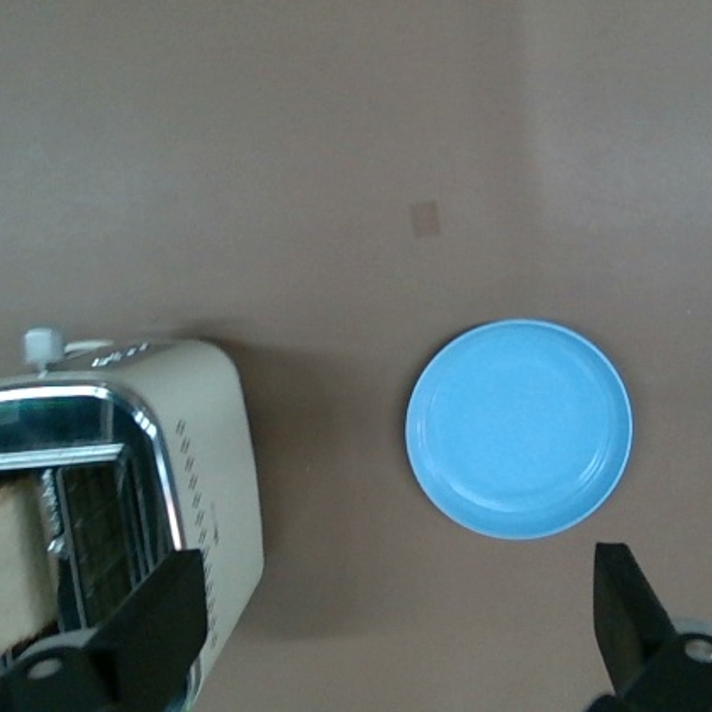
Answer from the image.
Query: Would a person carrying the blue plate at (517, 411) over to the toaster at (129, 431) have to move it toward the right or the left side of the photo?
Options: right | left
Result: left
Query: Does the blue plate at (517, 411) measure over 14 centimetres across?
Options: No | Yes
Result: Yes
